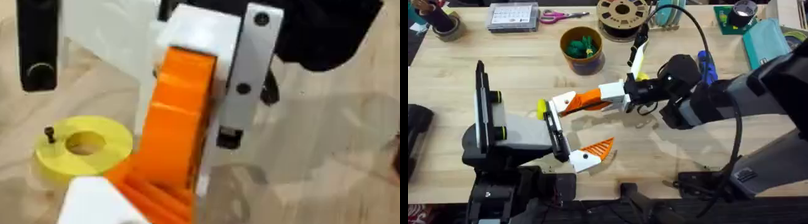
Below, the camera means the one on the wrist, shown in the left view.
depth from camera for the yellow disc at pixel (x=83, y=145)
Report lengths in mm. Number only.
431

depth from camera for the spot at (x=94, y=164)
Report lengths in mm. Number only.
392

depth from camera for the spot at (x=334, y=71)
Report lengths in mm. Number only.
621

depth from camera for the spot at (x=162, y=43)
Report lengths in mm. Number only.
182

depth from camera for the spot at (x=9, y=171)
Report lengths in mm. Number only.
395

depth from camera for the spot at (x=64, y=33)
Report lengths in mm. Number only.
320

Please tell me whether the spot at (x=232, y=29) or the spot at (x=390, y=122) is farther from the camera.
spot at (x=390, y=122)

